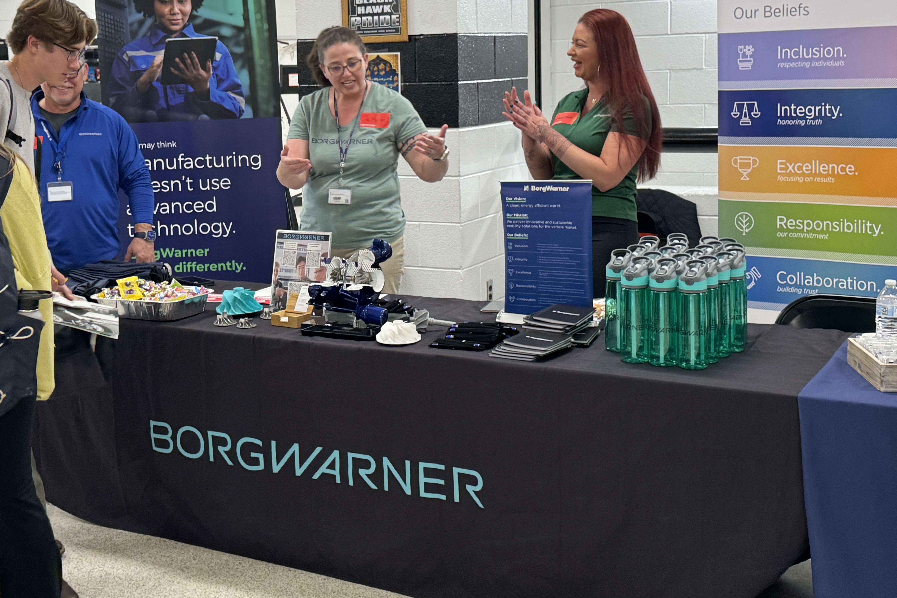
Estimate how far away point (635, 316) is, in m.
2.320
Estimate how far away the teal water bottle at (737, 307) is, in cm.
241.4
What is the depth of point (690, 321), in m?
2.242
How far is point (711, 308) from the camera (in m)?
2.295
